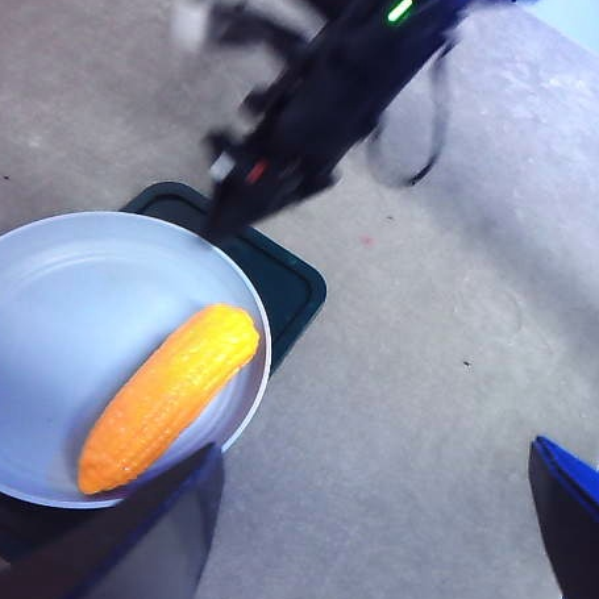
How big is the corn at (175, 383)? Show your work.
Physical size ≈ 14.2 cm
Opposite edges: (79, 488), (244, 310)
Size in pixels = √((244 - 79)² + (488 - 310)²) = 243 px
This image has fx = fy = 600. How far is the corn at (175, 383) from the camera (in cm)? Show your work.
Depth = focal length · physical size / size in pixels = 600 · 14.2 / 243 = 35.1 cm
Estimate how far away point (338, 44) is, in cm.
31.8
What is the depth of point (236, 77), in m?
0.58
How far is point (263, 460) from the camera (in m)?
0.40
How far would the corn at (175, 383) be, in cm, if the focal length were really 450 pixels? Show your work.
Depth = focal length · physical size / size in pixels = 450 · 14.2 / 243 = 26.3 cm
